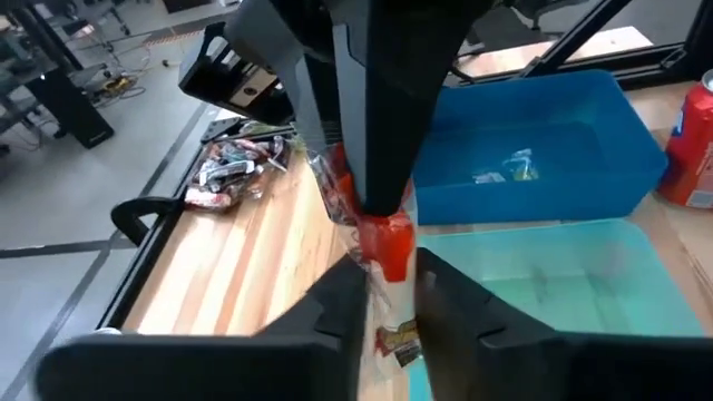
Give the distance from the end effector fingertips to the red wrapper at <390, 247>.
approximately 1.8cm
